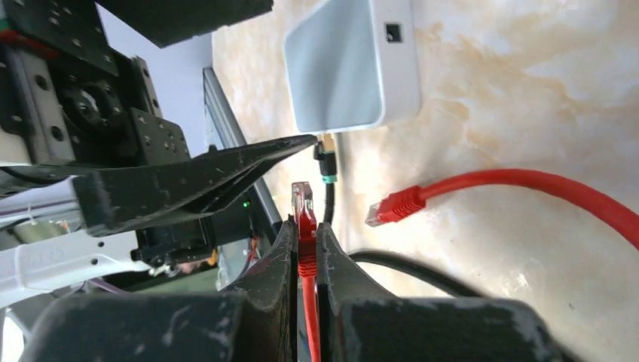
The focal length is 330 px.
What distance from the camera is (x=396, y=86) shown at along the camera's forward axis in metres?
0.146

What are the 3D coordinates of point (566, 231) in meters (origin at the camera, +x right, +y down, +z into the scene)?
(0.083, 0.016, 0.108)

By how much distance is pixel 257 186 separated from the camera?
1.403 feet

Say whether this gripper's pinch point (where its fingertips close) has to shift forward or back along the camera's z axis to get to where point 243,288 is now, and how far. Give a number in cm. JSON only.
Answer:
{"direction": "back", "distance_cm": 7.3}

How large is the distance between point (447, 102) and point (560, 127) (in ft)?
0.151

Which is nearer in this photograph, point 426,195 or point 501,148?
point 501,148

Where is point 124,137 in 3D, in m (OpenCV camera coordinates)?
(-0.096, -0.022, 0.160)

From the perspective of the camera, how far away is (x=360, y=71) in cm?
15.3

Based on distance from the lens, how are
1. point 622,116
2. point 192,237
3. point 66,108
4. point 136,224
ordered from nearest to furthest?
point 622,116 → point 136,224 → point 66,108 → point 192,237

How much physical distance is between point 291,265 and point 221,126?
504 mm

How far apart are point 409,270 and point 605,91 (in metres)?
0.123

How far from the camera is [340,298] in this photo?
0.070 metres

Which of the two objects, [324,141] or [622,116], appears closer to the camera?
[622,116]

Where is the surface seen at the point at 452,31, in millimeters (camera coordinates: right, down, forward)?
(54, -61, 131)

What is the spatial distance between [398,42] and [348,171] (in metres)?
0.099

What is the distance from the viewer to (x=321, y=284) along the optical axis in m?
0.081

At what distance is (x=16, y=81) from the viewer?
4.50 inches

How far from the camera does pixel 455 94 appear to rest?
136 millimetres

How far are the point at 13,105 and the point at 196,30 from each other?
0.344 feet

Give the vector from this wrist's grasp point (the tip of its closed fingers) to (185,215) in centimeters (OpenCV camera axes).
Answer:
(-6.4, -0.4, 1.7)

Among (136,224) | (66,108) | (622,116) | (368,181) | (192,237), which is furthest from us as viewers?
(192,237)

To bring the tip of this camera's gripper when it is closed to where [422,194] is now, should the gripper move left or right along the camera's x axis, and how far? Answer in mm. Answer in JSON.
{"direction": "right", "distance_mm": 54}

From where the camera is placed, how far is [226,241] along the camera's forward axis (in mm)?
437

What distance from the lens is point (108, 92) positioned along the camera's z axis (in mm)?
161

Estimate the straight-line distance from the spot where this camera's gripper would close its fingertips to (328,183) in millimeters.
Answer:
85

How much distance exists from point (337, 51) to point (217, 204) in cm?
10.8

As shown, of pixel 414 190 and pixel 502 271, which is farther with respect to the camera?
pixel 414 190
